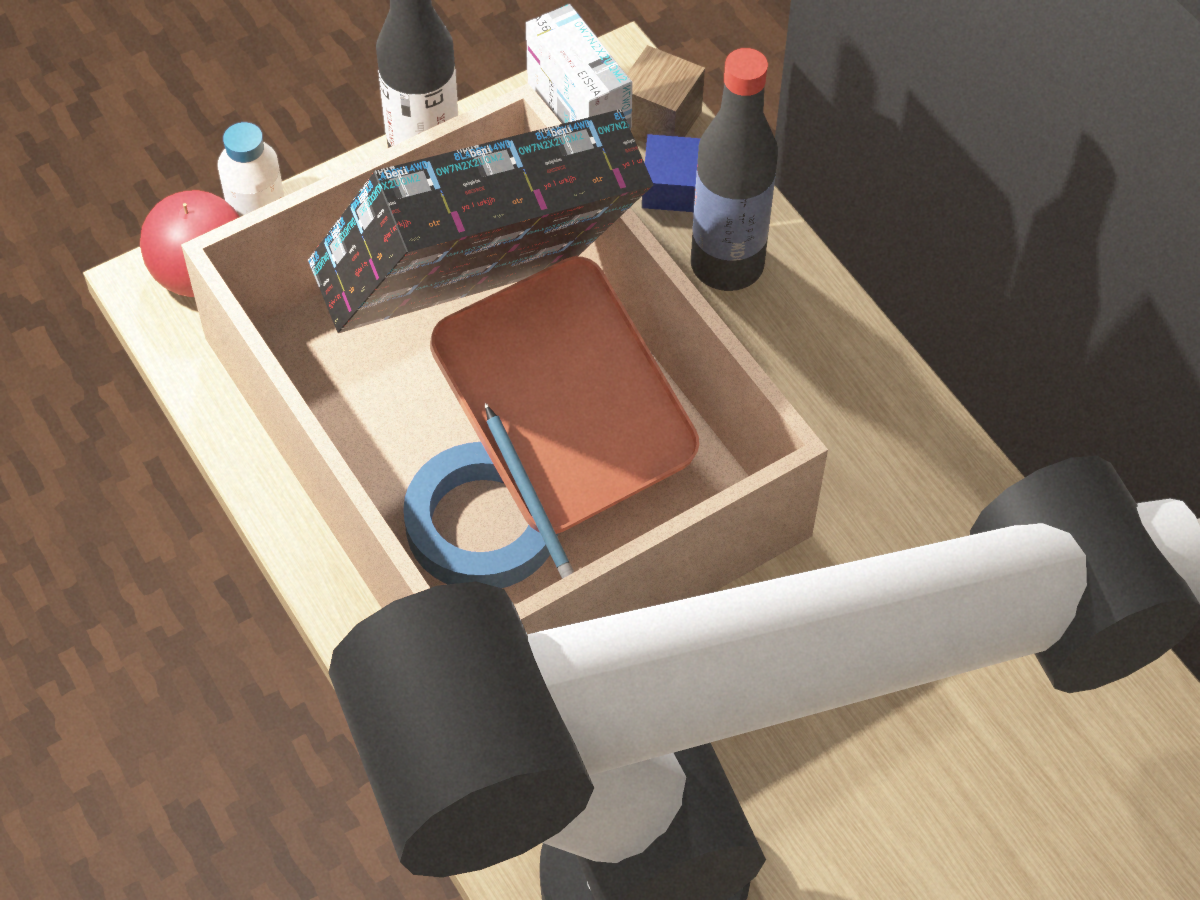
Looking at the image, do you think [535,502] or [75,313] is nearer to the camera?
[535,502]

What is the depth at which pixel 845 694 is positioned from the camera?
1.242 meters

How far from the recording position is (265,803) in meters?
2.440

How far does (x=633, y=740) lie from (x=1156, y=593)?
385 millimetres

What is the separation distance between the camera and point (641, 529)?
1578mm

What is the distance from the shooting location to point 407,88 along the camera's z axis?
165.1 centimetres

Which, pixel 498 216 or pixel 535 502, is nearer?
pixel 498 216

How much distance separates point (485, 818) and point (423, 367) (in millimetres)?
629

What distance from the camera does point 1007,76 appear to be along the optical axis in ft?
5.645

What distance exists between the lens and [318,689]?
8.260ft

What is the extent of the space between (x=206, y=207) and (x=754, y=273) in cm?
43.3

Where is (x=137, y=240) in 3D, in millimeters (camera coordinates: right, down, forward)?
(-625, -283, 2875)

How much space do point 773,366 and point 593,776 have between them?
0.562 meters

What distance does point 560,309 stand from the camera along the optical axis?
1.579 meters

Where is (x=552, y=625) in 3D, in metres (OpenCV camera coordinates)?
(-0.032, 0.119, 1.440)

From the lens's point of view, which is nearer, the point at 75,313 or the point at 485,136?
the point at 485,136

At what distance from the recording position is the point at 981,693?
1.511 metres

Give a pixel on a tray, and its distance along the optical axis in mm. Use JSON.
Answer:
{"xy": [565, 391], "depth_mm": 1562}
